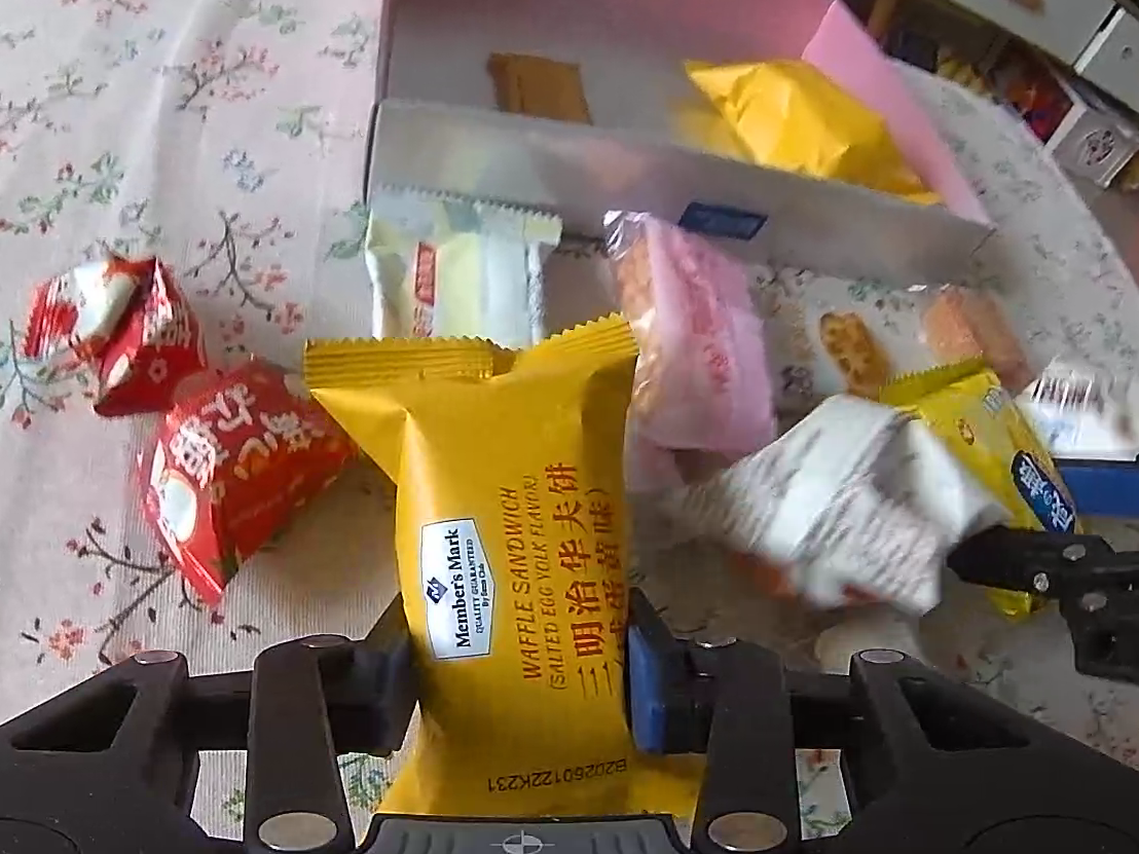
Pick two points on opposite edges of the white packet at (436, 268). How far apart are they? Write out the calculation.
Physical size ~ 5.6 cm
Endpoints: (366, 259), (542, 284)
Size in the image = sqrt((542 - 366)**2 + (284 - 259)**2) = 178 px
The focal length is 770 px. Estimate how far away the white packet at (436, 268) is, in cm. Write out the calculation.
Depth = focal length * physical size / size in the image = 770 * 5.6 / 178 = 24.2 cm
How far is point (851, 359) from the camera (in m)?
0.256
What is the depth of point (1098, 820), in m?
0.050
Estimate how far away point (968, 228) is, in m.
0.275
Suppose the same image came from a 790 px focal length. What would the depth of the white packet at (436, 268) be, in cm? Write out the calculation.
Depth = focal length * physical size / size in the image = 790 * 5.6 / 178 = 24.9 cm
